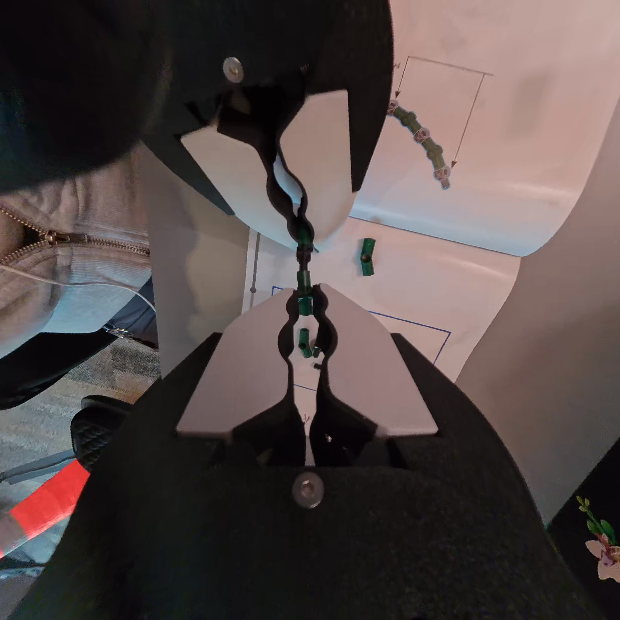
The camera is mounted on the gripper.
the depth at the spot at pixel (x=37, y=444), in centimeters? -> 149.1
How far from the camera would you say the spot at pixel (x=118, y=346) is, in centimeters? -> 115.6
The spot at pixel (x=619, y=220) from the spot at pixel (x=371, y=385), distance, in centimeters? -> 19.3
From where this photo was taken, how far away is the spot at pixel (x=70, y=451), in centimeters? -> 145.2
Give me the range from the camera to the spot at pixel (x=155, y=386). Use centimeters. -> 7.4
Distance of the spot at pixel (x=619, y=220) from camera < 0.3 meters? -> yes
